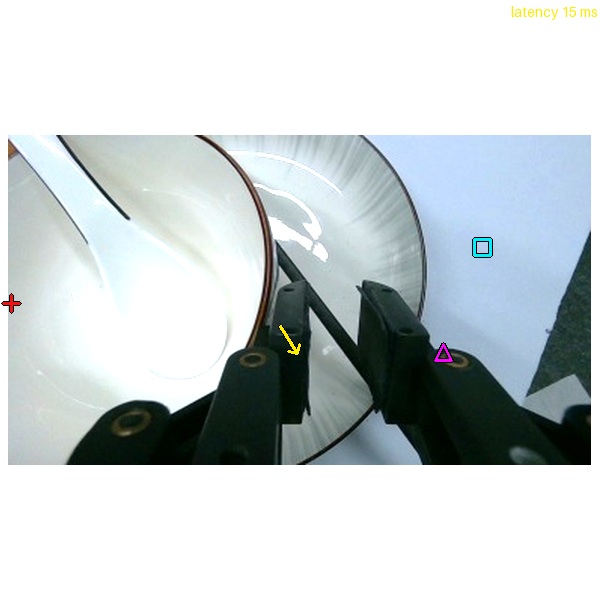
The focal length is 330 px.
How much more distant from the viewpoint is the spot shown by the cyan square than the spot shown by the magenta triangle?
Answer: 9.1 cm.
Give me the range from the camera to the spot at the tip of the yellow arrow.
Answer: 7.4 cm.
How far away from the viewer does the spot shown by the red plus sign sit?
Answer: 12.9 cm.
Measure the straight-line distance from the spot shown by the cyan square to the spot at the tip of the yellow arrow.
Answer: 13.6 cm.
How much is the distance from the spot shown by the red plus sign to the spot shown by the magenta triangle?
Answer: 15.5 cm.
